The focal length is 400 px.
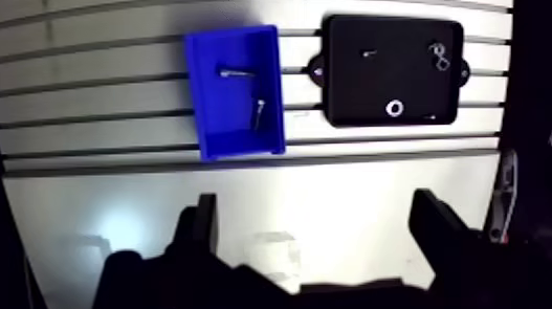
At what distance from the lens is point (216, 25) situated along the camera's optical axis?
487mm

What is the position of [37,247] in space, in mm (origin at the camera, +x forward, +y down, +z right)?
(567, 156, -392)

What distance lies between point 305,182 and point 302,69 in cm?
15.9

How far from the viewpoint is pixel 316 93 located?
0.534m

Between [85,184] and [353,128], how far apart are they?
393 millimetres

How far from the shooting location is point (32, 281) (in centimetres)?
60.8

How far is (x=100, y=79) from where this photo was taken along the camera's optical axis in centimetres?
49.2

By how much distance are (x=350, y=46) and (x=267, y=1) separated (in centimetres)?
12.2

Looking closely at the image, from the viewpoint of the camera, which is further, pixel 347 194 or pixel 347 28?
pixel 347 194

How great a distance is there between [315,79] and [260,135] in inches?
4.10

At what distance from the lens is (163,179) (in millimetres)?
545

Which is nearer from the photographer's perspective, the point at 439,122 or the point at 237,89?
the point at 237,89

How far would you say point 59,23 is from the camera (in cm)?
45.7

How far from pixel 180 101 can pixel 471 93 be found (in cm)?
42.9

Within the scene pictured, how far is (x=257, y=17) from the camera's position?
0.489m

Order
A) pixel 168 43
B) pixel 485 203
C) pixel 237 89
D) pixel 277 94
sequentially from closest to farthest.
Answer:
pixel 277 94, pixel 168 43, pixel 237 89, pixel 485 203

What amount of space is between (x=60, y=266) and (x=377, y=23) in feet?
2.027

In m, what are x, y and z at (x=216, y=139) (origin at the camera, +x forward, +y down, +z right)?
(0.526, -0.019, -0.078)

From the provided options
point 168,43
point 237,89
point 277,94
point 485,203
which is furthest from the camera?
point 485,203

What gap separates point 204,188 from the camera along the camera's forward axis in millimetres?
557

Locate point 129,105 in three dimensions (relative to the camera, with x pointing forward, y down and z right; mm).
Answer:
(511, -66, -196)

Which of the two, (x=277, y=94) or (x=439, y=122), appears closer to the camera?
(x=277, y=94)

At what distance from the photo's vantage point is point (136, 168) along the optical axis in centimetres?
54.4
